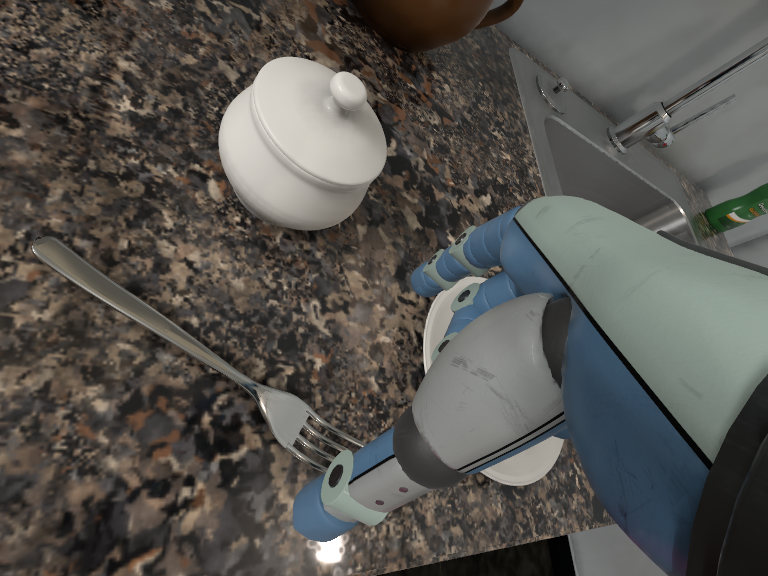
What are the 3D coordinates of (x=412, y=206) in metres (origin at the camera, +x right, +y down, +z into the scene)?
(0.023, -0.066, 0.353)

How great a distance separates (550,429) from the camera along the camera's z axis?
7.7cm

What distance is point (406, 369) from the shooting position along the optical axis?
287 millimetres

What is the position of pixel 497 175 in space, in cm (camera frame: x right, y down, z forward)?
(11.9, -11.8, 45.7)

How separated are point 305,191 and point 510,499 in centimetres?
24.6

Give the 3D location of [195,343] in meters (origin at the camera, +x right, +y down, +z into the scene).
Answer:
(-0.089, 0.026, 0.204)

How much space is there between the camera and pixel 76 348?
0.603 ft

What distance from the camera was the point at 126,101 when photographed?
239 millimetres

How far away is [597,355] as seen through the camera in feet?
0.200

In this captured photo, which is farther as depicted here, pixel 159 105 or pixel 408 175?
pixel 408 175

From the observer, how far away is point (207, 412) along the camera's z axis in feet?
0.673

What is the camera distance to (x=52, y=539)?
0.158 m

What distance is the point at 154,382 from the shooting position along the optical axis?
0.197 meters

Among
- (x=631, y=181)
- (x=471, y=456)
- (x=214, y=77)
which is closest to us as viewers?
(x=471, y=456)

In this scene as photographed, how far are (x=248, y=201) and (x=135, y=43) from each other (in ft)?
0.411

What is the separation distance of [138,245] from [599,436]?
22.0cm

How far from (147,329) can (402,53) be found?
368mm

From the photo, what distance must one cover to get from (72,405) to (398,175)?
268 mm

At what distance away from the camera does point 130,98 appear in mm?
241

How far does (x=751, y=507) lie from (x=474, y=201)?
0.392 metres

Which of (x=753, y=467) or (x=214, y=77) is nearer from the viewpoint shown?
(x=753, y=467)

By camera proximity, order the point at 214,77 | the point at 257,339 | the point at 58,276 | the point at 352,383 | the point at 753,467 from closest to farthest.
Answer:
the point at 753,467 < the point at 58,276 < the point at 257,339 < the point at 352,383 < the point at 214,77
